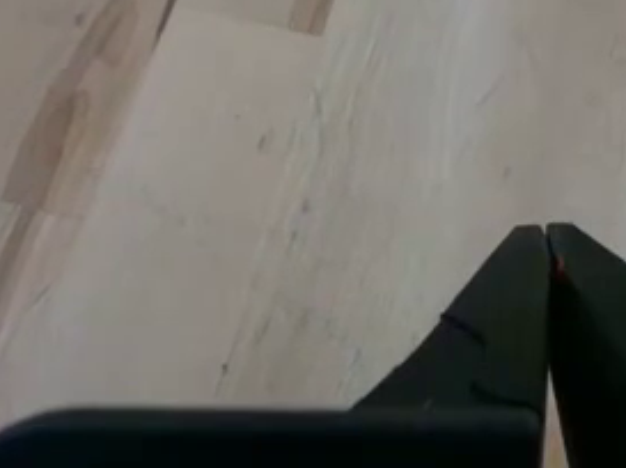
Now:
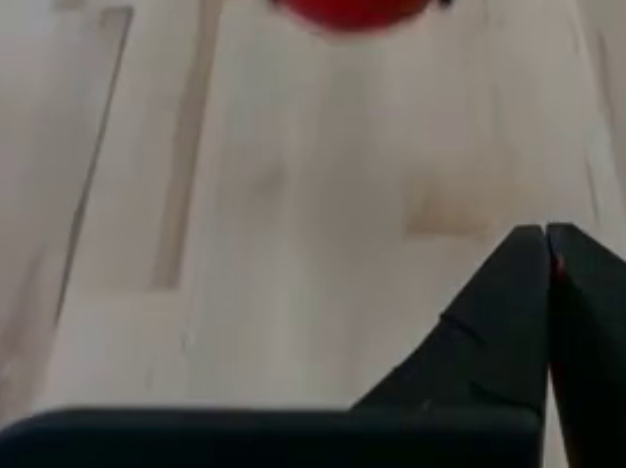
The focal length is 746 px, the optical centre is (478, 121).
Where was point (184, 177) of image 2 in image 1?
out of view
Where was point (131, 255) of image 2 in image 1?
out of view
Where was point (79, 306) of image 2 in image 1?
[190, 22]
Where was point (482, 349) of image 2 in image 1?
on the gripper
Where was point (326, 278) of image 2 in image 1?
[518, 86]
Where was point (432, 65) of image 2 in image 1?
out of view
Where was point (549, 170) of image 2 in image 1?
out of view
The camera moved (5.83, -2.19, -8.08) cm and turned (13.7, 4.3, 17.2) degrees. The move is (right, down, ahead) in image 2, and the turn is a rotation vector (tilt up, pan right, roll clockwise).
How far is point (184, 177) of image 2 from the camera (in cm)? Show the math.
Same point in image 1: out of view, so can't triangulate
Estimated depth ≈ 31.3 cm
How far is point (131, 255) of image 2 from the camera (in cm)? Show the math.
Same point in image 1: out of view, so can't triangulate
Estimated depth ≈ 29.3 cm
